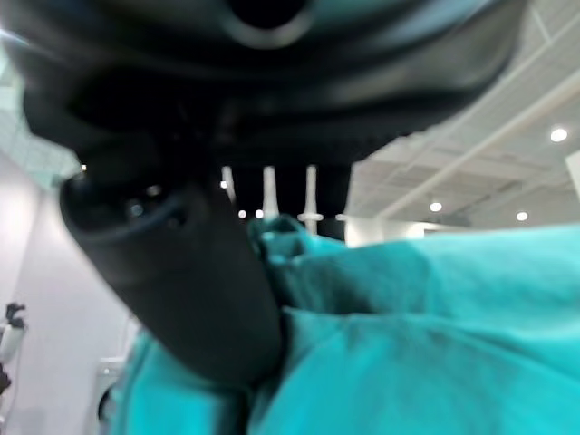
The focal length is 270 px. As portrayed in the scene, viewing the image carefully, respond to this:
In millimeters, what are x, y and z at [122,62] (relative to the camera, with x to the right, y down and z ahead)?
(-30, -30, 49)

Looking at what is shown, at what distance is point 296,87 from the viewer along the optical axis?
1.99 inches

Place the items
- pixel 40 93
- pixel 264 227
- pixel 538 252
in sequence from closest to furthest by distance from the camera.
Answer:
pixel 40 93, pixel 538 252, pixel 264 227

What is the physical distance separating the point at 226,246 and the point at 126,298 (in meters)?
0.02

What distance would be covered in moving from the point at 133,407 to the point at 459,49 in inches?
5.50

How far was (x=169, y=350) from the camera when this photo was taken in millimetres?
77

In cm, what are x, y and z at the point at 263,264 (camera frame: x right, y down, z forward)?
(-0.9, 1.3, 9.4)

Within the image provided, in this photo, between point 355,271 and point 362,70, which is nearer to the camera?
point 362,70

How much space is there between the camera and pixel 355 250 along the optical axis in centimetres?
7.8

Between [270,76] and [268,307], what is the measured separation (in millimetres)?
57

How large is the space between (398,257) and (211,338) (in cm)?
5.5

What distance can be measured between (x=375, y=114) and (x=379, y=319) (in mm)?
48

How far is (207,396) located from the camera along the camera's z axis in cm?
8.6

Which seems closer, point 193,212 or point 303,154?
point 193,212

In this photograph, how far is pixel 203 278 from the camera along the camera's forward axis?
0.204 feet

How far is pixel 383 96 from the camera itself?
5.6 centimetres

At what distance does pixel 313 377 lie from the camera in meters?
0.06

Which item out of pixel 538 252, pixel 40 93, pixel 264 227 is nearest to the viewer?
pixel 40 93

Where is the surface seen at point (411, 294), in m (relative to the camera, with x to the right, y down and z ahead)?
(0.031, 0.017, 0.069)

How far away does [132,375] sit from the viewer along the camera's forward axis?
87mm

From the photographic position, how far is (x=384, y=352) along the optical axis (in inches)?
2.41

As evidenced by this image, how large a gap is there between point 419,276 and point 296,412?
0.145 ft

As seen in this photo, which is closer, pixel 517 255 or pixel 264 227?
pixel 517 255
